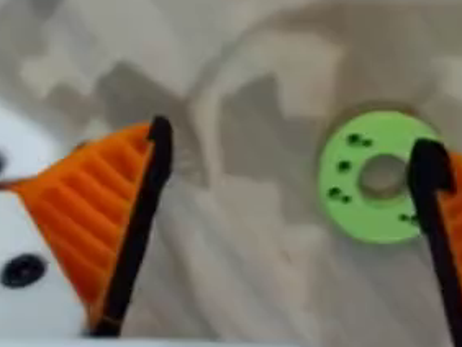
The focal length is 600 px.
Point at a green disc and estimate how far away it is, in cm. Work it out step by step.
Location: (362, 167)
Edges: (361, 239), (386, 111)
Size in the image = sqrt((386 - 361)^2 + (239 - 111)^2) = 130 px
Physical size ≈ 8.8 cm
Distance from the camera = focal length * physical size / size in the image = 600 * 8.8 / 130 = 40.6 cm
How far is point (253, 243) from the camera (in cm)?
42.7
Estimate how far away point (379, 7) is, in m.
0.393
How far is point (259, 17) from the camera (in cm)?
40.0
